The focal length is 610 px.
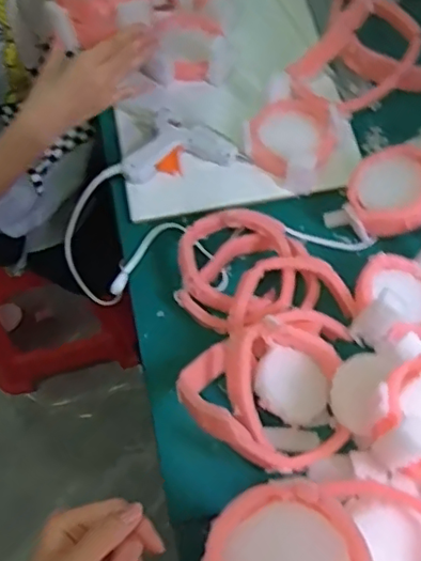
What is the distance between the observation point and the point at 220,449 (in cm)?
62.5

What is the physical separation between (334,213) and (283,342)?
0.704 feet

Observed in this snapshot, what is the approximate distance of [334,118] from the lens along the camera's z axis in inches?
31.16

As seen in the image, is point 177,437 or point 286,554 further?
point 177,437

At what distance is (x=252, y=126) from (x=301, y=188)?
99 millimetres

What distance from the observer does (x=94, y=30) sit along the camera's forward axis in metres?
0.69

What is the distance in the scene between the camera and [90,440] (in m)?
1.45

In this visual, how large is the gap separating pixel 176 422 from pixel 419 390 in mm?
255

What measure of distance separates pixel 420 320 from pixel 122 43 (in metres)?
0.43

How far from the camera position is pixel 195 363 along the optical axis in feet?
2.09

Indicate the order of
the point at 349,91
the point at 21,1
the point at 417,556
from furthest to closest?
the point at 349,91 > the point at 21,1 > the point at 417,556

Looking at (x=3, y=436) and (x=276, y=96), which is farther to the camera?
(x=3, y=436)

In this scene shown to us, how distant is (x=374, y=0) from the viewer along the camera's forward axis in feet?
2.73

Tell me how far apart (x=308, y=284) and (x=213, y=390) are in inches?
6.37

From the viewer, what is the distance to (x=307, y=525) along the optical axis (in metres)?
0.38

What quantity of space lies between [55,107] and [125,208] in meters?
0.17

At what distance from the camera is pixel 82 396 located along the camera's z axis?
1.48 m

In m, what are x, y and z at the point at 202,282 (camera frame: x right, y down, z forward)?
(-0.009, 0.004, 0.684)

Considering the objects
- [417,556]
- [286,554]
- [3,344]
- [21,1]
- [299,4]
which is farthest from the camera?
[3,344]

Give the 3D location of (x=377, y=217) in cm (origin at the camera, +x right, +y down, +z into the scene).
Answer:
(18.7, -6.8, 70.0)

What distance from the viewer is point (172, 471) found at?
0.63 m

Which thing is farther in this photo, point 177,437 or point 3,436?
point 3,436

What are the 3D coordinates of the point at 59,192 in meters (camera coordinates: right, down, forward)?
(-0.226, -0.128, 0.938)
